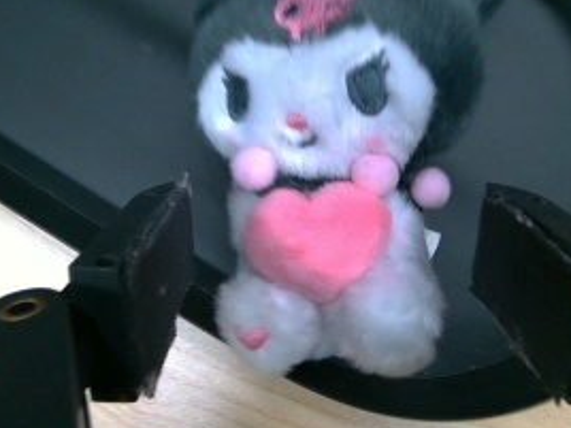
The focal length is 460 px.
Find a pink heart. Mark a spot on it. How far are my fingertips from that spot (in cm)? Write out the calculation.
Where the fingertips would meet: pixel (331, 233), depth ≈ 11.2 cm
Pink heart: pixel (316, 235), depth ≈ 9.6 cm
Ahead = object depth - fingertip depth = 9.6 - 11.2 = -1.6 cm
Right of the fingertips ≈ -0.4 cm
Down from the fingertips ≈ -0.1 cm
Straight-line distance = sqrt(ahead^2 + right^2 + down^2) = sqrt((-1.6)^2 + (-0.4)^2 + (-0.1)^2) = 1.7 cm
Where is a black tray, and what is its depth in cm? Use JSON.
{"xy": [18, 41], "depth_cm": 14.9}
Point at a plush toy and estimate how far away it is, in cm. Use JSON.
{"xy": [337, 58], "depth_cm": 10.0}
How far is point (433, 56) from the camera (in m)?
0.101
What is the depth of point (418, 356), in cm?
9.5
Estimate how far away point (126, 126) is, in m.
0.148
